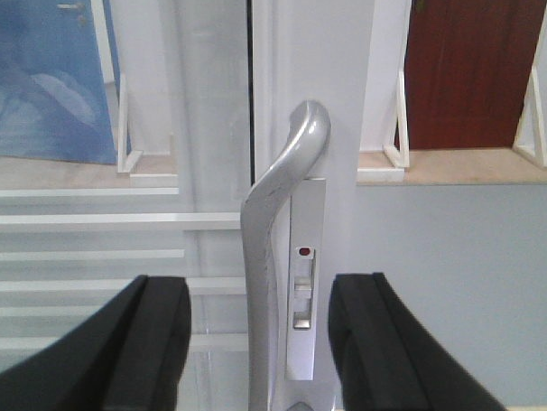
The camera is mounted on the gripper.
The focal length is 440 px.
Which of the spot at (418, 247) and the handle at pixel (269, 262) is at the front, depth-wise?
1. the handle at pixel (269, 262)
2. the spot at (418, 247)
1. the handle at pixel (269, 262)
What distance is the spot at (467, 299) from the camera at?
1. 1.80 meters
2. 2.73 meters
3. 4.16 meters
4. 6.32 meters
1. 1.80 meters
how far away is the spot at (217, 119) from the camera in this shot
1. 0.58 meters
2. 0.35 meters
3. 1.62 meters
4. 0.97 meters
2. 0.35 meters
